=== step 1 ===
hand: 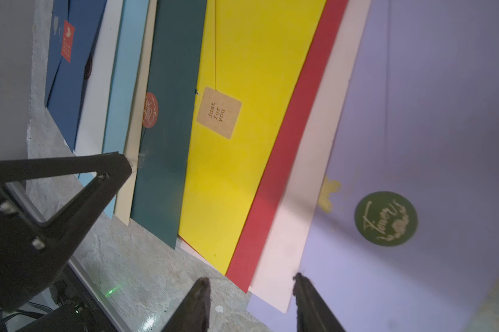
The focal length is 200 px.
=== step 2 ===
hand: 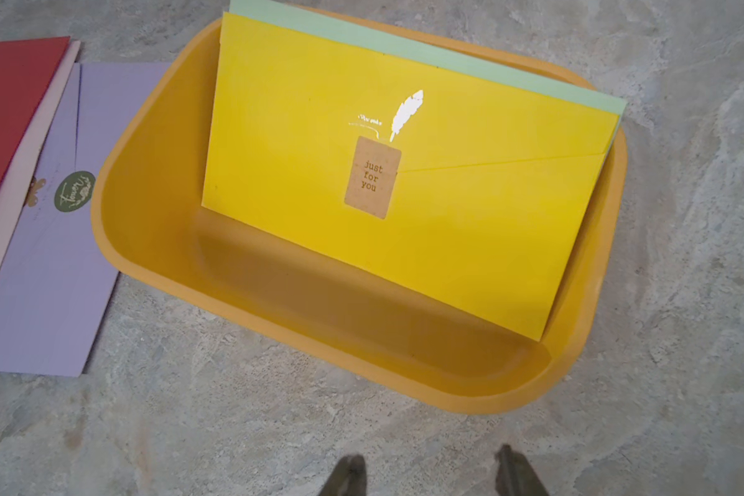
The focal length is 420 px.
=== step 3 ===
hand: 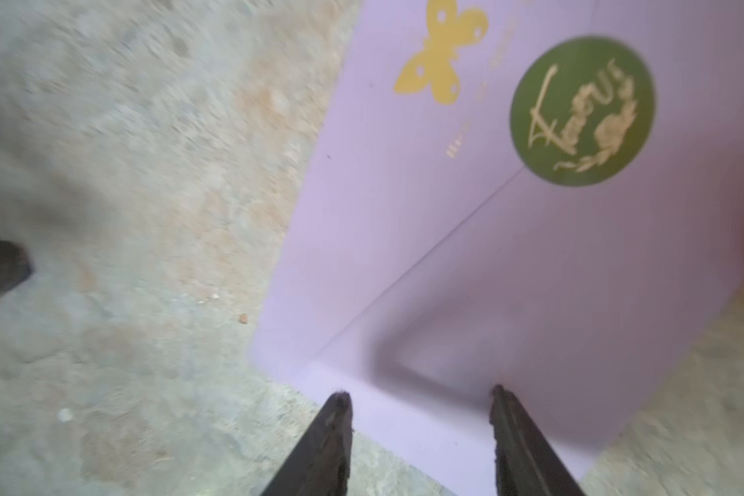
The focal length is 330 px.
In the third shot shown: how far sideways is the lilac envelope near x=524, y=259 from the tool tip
right by 28 millimetres

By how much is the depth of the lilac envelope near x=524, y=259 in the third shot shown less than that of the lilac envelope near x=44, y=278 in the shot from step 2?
172 millimetres

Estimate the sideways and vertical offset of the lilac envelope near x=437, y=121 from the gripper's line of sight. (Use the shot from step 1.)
right by 95 millimetres, up by 64 millimetres

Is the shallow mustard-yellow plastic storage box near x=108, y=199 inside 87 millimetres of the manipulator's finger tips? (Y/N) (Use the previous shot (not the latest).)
N

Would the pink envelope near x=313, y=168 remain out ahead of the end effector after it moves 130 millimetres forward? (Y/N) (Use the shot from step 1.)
N

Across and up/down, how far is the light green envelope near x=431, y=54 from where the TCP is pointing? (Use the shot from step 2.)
left by 1 millimetre, up by 70 millimetres

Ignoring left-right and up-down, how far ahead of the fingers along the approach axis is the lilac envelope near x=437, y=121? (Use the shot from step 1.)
40 millimetres

